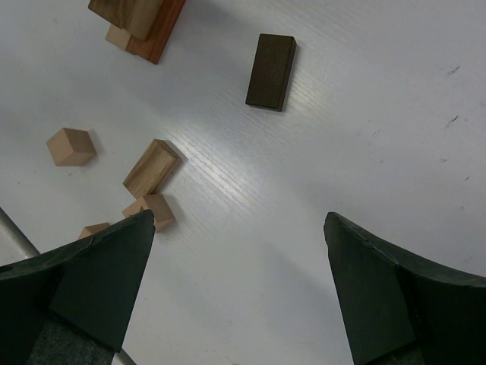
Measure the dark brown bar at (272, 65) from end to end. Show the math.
Physical size ≈ 5.9 cm
Edges: (263, 107), (279, 35)
Size in pixels = √((279 - 263)² + (107 - 35)²) = 74 px
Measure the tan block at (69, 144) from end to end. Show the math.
Physical size ≈ 4.2 cm
Edges: (63, 129), (78, 165)
Size in pixels = √((78 - 63)² + (165 - 129)²) = 39 px
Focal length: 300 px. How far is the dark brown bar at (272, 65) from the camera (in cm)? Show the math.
Depth = focal length × physical size / size in pixels = 300 × 5.9 / 74 = 23.9 cm
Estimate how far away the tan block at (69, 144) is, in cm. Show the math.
Depth = focal length × physical size / size in pixels = 300 × 4.2 / 39 = 32.3 cm
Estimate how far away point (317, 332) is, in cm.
25.4
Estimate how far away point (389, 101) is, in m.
0.23
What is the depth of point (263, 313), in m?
0.27
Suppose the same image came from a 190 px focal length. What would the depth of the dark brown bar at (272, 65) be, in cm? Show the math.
Depth = focal length × physical size / size in pixels = 190 × 5.9 / 74 = 15.1 cm
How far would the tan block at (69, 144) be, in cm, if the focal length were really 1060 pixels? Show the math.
Depth = focal length × physical size / size in pixels = 1060 × 4.2 / 39 = 114.2 cm
